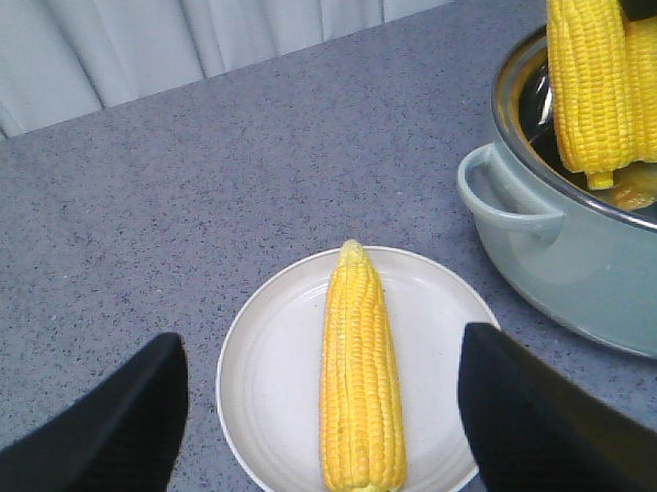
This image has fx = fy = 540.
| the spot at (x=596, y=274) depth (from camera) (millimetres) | 320 |
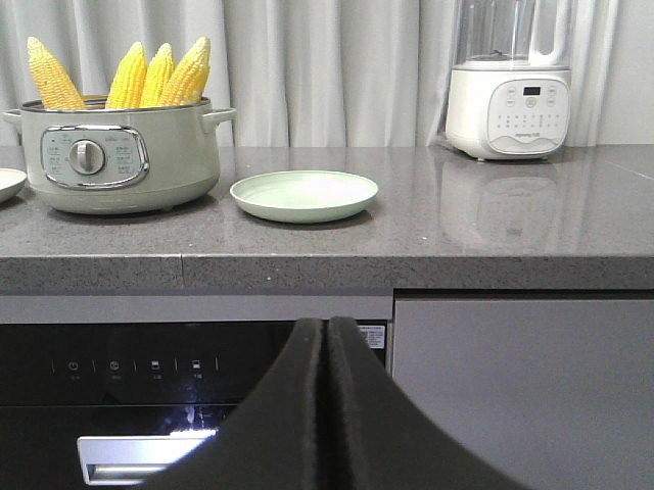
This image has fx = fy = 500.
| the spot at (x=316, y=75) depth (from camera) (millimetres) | 1085 |
